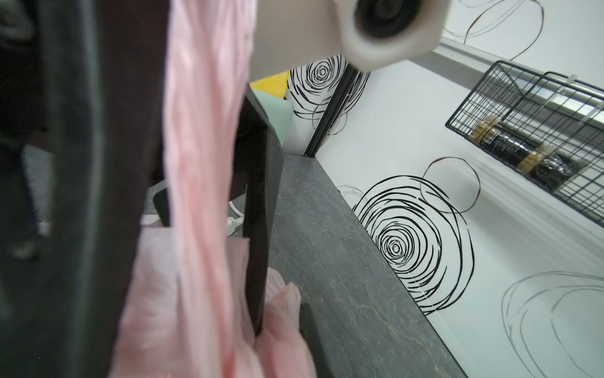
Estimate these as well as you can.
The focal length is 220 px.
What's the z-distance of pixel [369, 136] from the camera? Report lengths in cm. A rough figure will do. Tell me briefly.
It's about 68 cm away.
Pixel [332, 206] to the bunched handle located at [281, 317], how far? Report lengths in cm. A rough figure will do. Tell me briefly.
~54 cm
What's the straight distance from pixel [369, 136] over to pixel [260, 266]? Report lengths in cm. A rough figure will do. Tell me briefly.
About 66 cm.
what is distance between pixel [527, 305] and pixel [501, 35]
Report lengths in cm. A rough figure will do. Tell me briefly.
Roughly 46 cm in a straight line.
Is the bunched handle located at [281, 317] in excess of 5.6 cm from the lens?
yes
